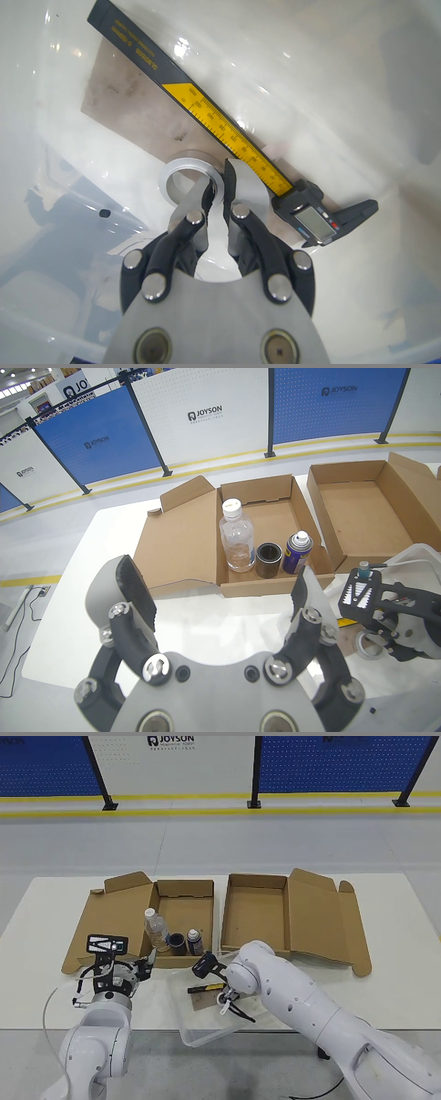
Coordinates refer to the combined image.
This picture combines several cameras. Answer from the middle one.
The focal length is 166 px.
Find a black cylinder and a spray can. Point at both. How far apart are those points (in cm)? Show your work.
Black cylinder: pixel (268, 559), depth ≈ 31.8 cm
Spray can: pixel (297, 552), depth ≈ 29.5 cm
Offset across the image ≈ 4.7 cm
Depth offset = 31.8 − 29.5 = 2.3 cm
Total distance = √(offset across the image² + depth offset²) = √(4.7² + 2.3²) = 5.2 cm
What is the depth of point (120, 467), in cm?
238.7
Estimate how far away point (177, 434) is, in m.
2.04
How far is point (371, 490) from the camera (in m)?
0.45
